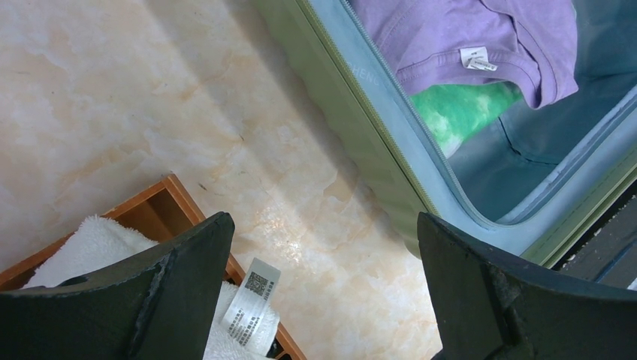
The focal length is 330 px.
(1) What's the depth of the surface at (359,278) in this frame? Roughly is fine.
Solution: 35 cm
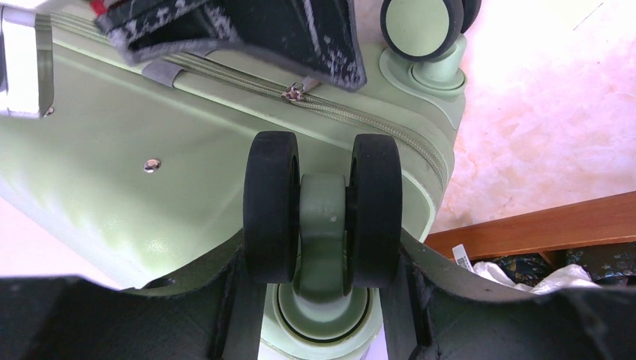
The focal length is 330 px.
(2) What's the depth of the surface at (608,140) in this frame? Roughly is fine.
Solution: 26 cm
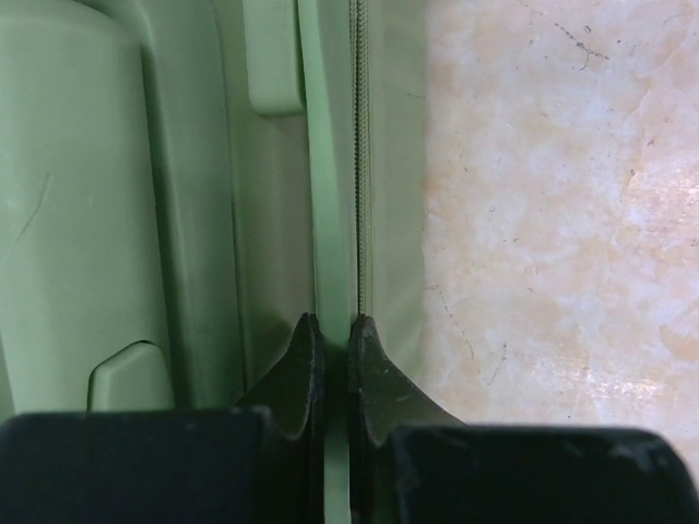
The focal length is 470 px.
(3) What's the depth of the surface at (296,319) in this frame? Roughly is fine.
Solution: 14 cm
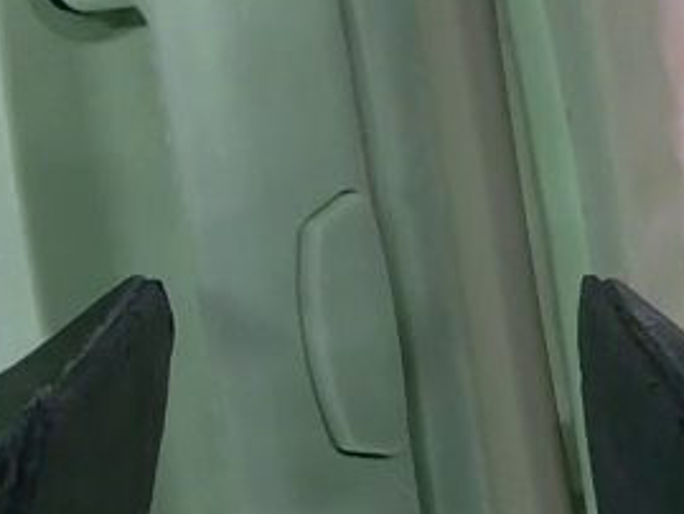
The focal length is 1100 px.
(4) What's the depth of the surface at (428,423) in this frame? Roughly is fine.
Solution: 18 cm
